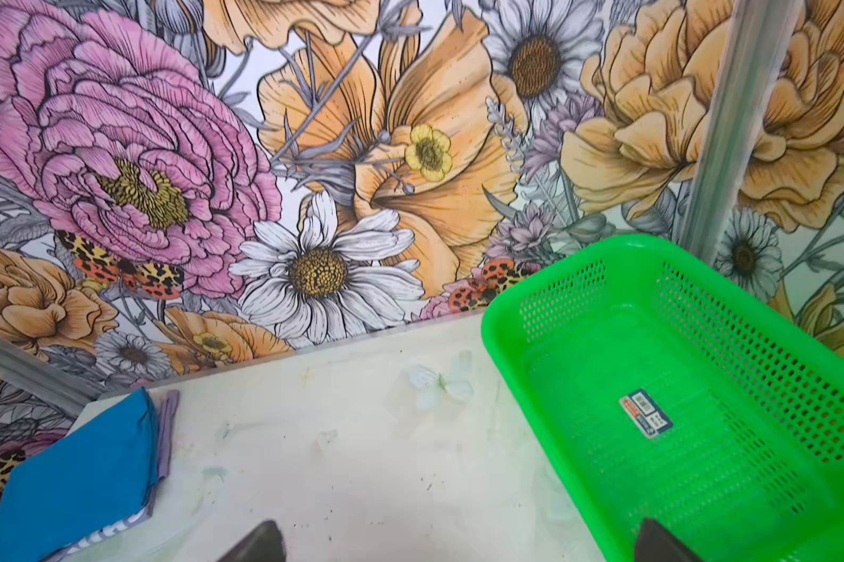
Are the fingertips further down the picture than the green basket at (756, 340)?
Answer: Yes.
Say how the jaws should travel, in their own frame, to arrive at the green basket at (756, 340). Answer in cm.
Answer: 31.2 cm right, then 8.4 cm down, then 26.0 cm forward.
